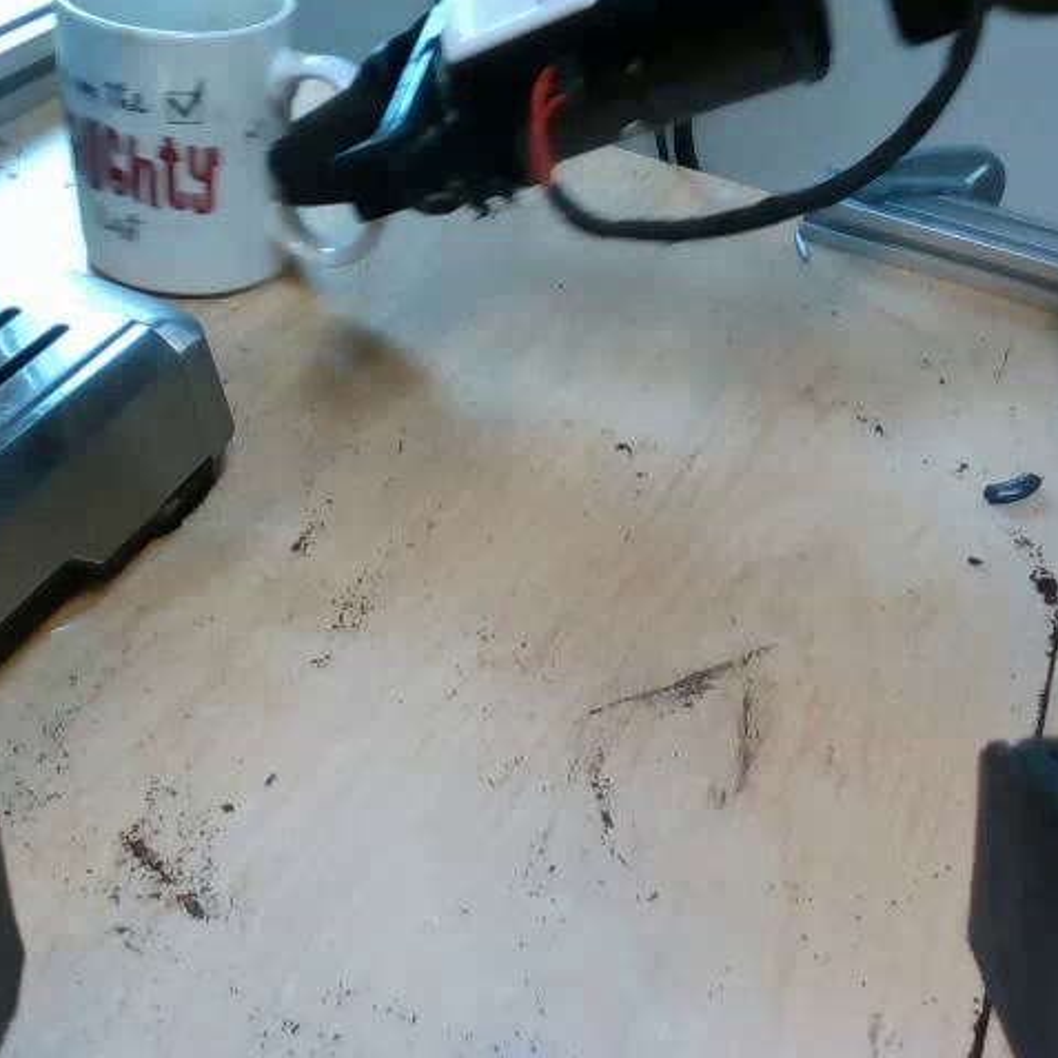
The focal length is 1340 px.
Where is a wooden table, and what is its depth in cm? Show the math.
Location: (622, 662)
Endpoints: (41, 626), (1054, 626)
Size in pixels = 1054 - 41 = 1013 px
Physical size ≈ 29.7 cm
Depth = focal length × physical size / size in pixels = 1340 × 29.7 / 1013 = 39.3 cm
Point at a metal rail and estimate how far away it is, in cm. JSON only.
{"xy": [974, 238], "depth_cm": 56.5}
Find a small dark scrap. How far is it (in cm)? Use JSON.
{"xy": [1010, 489], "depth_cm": 45.8}
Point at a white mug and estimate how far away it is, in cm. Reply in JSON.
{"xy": [176, 138], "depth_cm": 44.8}
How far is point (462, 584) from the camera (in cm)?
39.6
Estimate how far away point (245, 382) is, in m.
0.459
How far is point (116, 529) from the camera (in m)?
0.367
